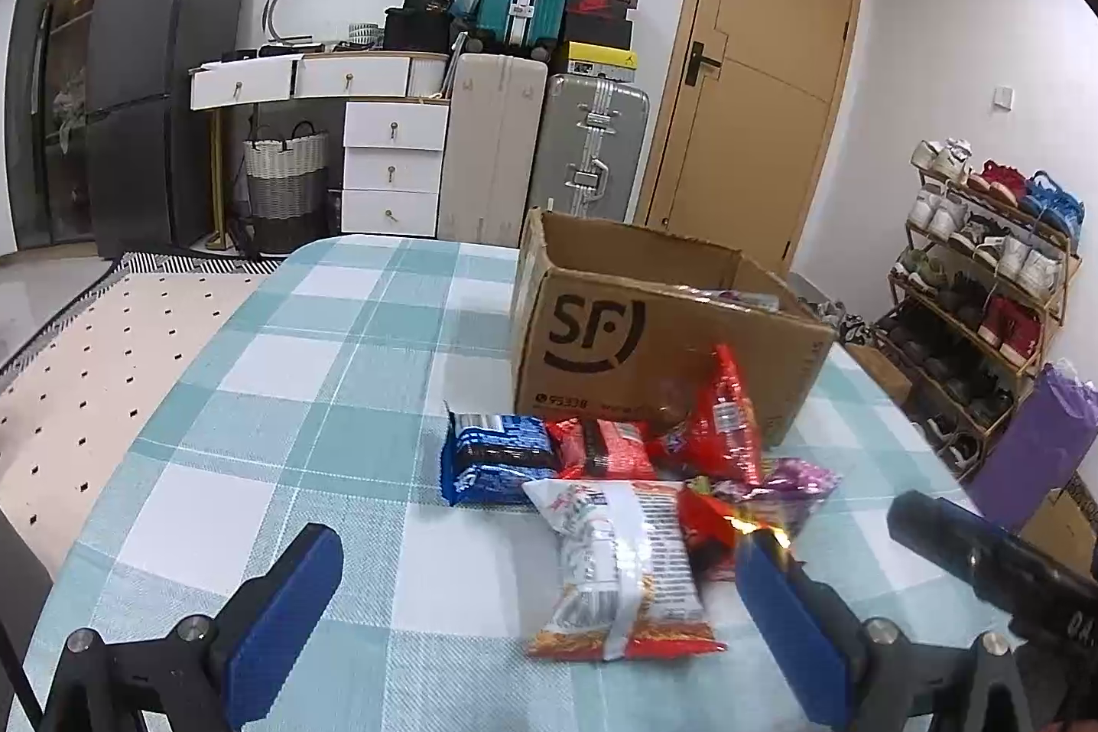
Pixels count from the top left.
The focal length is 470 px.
<question>What would you say the width of the blue cookie packet is?
1. 119 mm
2. 60 mm
3. 236 mm
4. 467 mm</question>
<answer>2</answer>
<question>How far from the red bag at [719, 437] is the cardboard box at [609, 337]?
1. 84 mm
2. 121 mm
3. 251 mm
4. 174 mm</question>
<answer>1</answer>
<question>How far away from the viewer does the cardboard box at [609, 337] sit?
1. 555 mm
2. 265 mm
3. 60 mm
4. 126 mm</question>
<answer>2</answer>
